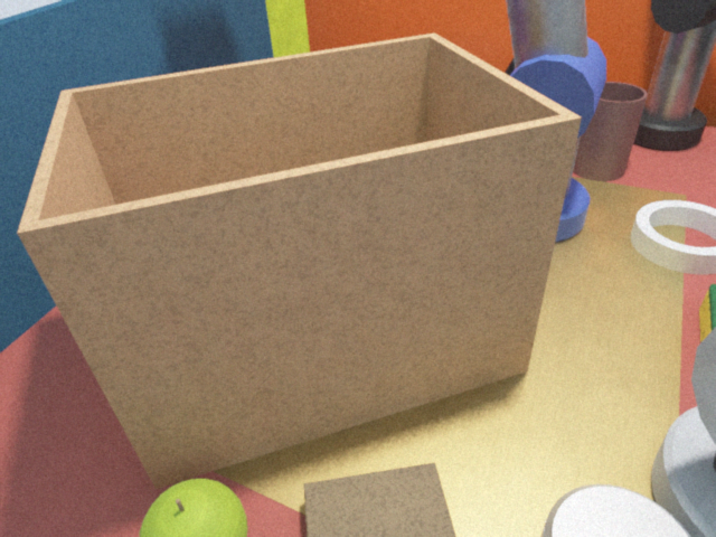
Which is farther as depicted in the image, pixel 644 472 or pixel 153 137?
pixel 153 137

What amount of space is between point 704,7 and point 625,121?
154 millimetres

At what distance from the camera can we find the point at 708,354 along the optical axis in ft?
0.948

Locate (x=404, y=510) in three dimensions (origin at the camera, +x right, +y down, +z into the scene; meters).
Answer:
(0.029, 0.151, 0.336)

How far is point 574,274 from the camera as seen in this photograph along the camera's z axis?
54.0cm

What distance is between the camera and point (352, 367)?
1.224 ft

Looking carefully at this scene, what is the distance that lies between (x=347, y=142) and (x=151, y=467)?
306 millimetres

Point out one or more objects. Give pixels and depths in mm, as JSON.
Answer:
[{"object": "mug", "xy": [610, 133], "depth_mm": 640}]

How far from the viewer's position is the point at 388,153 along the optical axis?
0.942 ft

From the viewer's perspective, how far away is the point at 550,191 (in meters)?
0.336

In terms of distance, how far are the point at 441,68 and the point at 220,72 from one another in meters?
0.179

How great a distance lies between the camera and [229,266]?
11.51 inches

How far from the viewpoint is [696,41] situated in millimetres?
661

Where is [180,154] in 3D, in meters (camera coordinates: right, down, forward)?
(-0.146, -0.094, 0.444)

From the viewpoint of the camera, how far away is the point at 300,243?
0.298 metres

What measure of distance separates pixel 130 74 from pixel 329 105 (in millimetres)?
350

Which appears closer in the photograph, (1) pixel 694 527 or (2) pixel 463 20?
(1) pixel 694 527

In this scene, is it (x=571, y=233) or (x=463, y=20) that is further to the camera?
(x=463, y=20)
